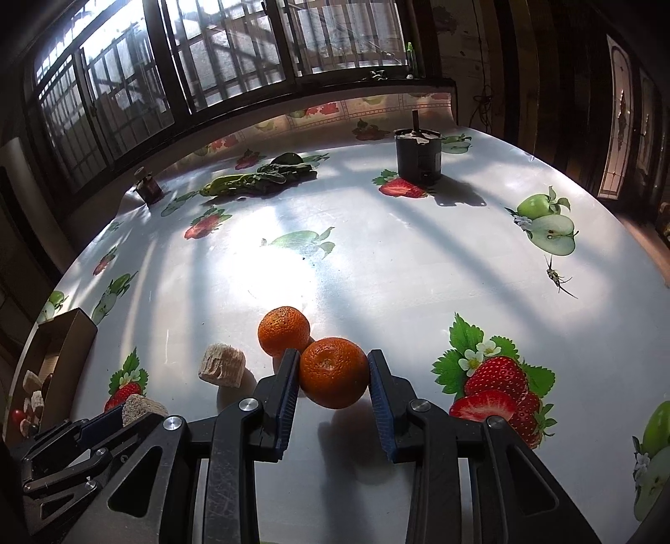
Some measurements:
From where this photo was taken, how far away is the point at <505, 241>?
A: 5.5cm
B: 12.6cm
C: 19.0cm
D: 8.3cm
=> C: 19.0cm
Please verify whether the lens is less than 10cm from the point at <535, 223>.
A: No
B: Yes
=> A: No
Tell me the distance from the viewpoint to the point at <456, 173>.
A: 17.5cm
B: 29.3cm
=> B: 29.3cm
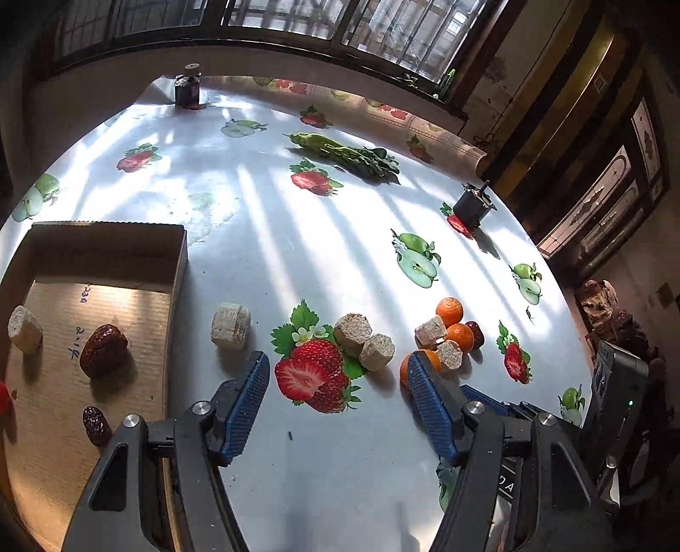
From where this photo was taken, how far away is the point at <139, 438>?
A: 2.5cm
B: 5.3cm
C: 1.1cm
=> B: 5.3cm
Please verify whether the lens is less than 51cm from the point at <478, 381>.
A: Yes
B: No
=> A: Yes
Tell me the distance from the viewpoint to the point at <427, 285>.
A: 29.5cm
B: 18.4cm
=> A: 29.5cm
